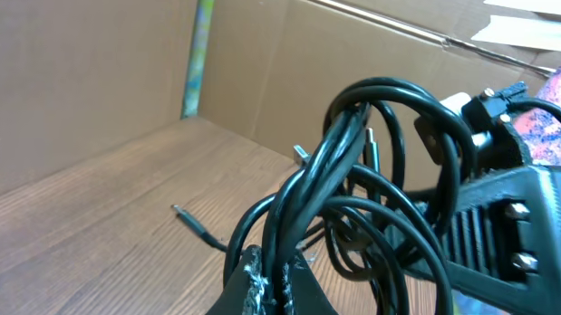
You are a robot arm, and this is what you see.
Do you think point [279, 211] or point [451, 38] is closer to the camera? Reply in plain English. Of point [279, 211] and point [451, 38], nearest the camera position is point [279, 211].
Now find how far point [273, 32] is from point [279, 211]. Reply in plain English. The distance from point [279, 211] to point [273, 32] is 77.5 cm.
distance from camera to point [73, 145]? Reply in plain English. Point [73, 145] appears at a camera distance of 61.6 cm.
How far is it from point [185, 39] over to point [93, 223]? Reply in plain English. Point [185, 39] and point [93, 223] sit about 52.1 cm from each other.
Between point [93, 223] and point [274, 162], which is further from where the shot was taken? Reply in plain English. Of point [274, 162] and point [93, 223], the camera is farther from point [274, 162].
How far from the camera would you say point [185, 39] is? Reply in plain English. Measured from the camera, point [185, 39] is 79.5 cm away.
